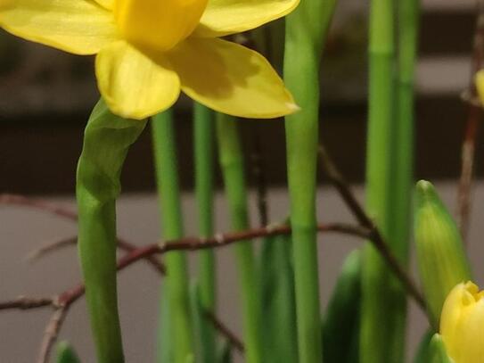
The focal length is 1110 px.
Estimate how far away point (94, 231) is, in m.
0.20
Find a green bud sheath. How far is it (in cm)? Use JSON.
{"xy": [438, 250], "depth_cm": 22.9}
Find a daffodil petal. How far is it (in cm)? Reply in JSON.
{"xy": [230, 78], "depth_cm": 20.0}
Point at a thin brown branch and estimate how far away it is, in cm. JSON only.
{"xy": [369, 226], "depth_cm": 24.5}
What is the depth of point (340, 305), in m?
0.28
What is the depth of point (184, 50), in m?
0.20
